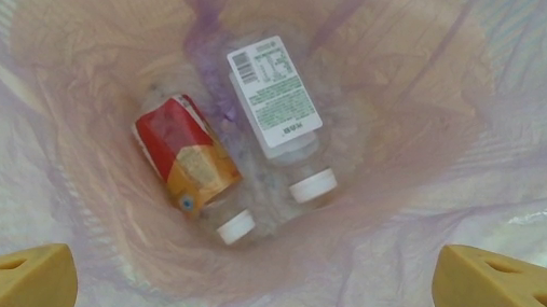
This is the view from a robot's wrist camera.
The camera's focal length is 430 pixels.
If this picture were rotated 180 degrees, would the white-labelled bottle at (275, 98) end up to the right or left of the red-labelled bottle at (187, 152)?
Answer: left
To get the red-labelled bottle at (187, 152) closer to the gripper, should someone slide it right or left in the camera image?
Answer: right
